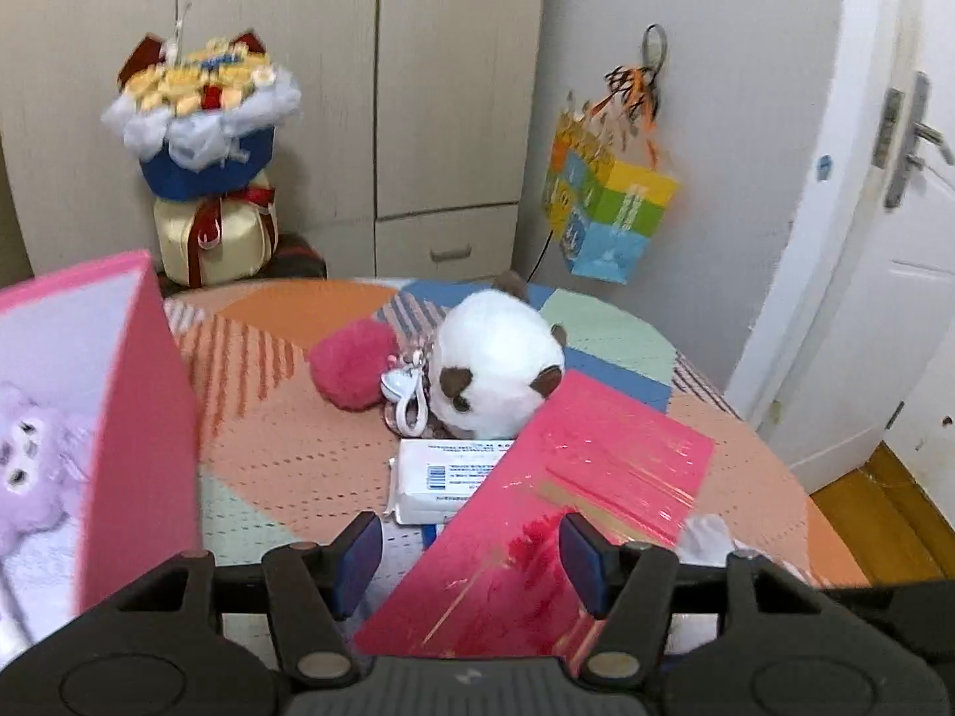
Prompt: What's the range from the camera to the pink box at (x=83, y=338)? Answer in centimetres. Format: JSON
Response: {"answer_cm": 21.9}

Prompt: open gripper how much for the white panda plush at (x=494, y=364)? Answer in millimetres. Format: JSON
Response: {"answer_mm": 66}

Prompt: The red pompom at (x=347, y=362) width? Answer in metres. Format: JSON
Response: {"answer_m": 0.056}

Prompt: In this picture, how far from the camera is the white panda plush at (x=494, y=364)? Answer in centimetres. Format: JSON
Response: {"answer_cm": 22.9}

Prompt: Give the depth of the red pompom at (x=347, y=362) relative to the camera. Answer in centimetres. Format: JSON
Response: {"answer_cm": 28.6}

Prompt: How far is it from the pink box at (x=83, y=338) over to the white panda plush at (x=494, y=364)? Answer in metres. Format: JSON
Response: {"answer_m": 0.233}

